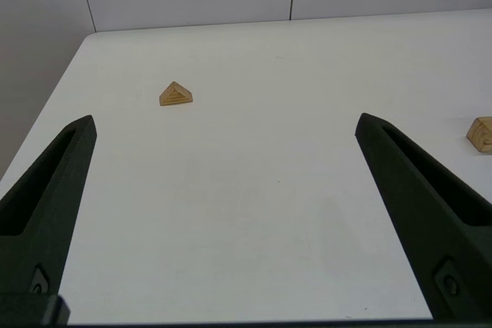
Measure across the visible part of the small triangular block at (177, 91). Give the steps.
Real size: about 4.2 cm
Opposite edges: (160, 94), (188, 90)
Size in the image = sqrt((188 - 160)^2 + (94 - 90)^2) = 28 px
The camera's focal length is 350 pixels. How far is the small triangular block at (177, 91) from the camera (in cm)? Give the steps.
Depth = focal length * real size / size in the image = 350 * 4.2 / 28 = 52.5 cm
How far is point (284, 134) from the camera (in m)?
0.441
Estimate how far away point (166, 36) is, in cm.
67.9
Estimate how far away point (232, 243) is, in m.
0.326
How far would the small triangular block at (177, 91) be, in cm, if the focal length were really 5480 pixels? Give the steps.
Depth = focal length * real size / size in the image = 5480 * 4.2 / 28 = 822.0 cm
